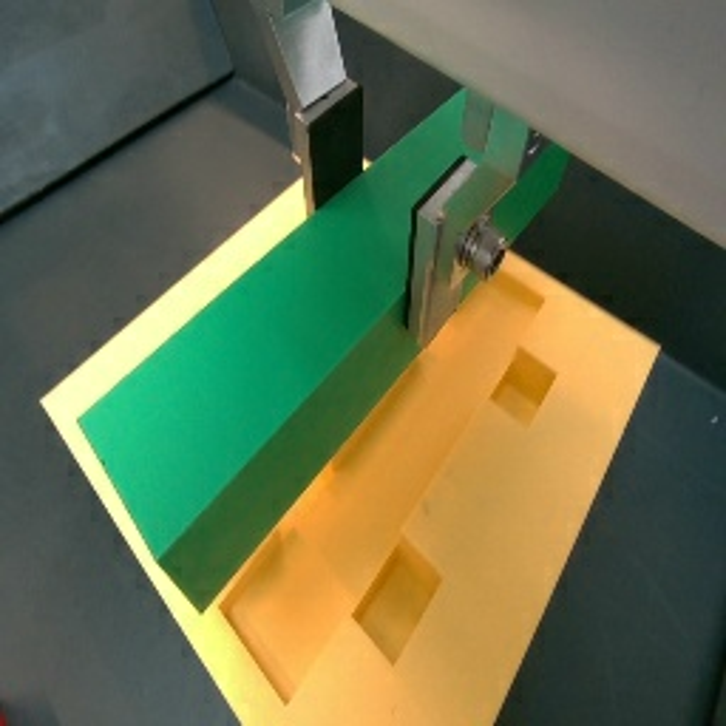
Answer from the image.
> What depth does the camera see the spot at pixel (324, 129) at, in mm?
127 mm from the camera.
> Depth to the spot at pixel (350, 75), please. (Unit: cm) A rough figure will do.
Approximately 39 cm.
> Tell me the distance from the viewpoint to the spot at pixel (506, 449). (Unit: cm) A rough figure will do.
Estimated at 21 cm.
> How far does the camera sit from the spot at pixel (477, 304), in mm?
It's roughly 265 mm from the lens.
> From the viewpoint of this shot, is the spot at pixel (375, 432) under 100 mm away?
nope
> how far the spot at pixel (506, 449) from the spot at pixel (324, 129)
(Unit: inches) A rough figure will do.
Straight line: 5 in.
